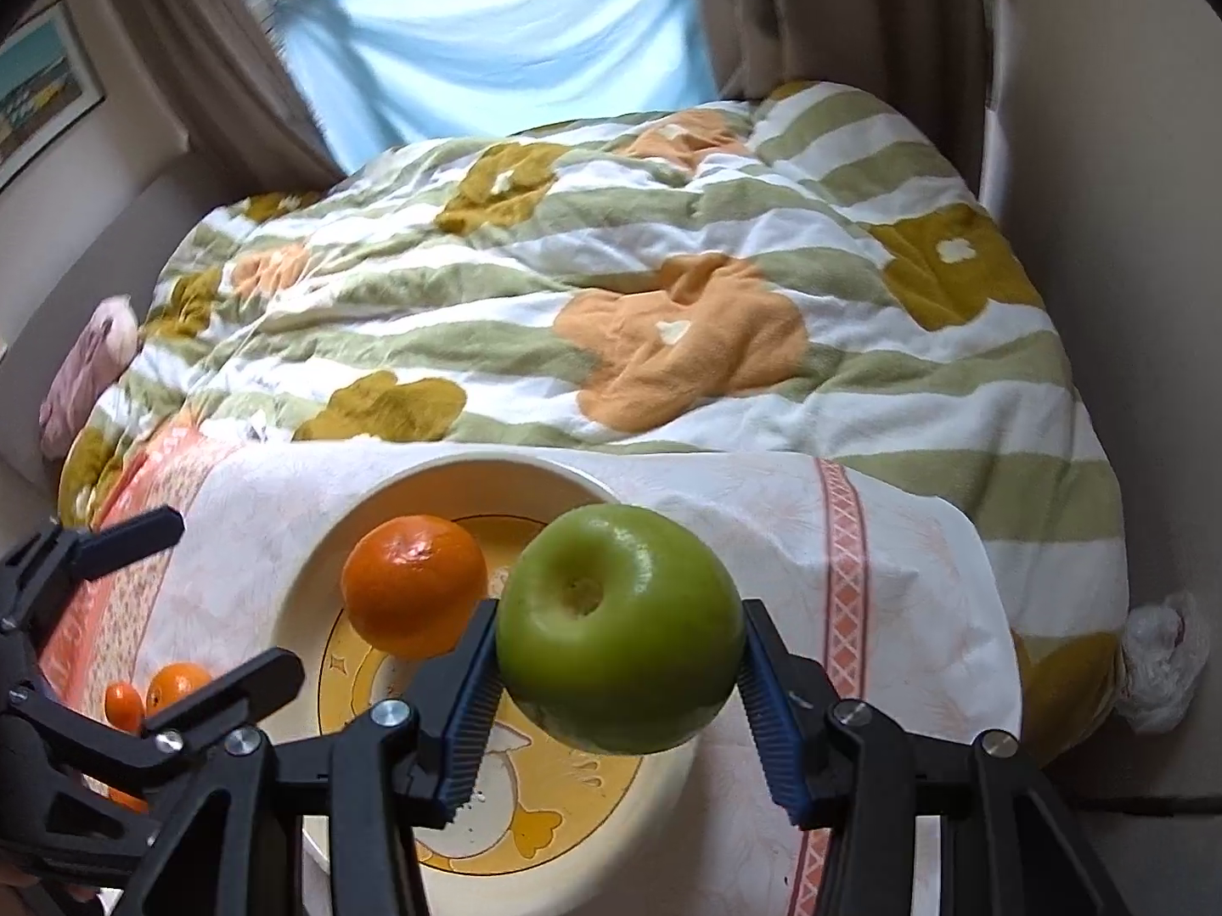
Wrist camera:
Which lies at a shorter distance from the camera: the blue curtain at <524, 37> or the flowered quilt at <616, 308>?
flowered quilt
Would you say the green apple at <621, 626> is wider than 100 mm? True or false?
false
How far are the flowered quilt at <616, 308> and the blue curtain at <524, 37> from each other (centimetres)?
99.2
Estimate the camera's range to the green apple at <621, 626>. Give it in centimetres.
8.4
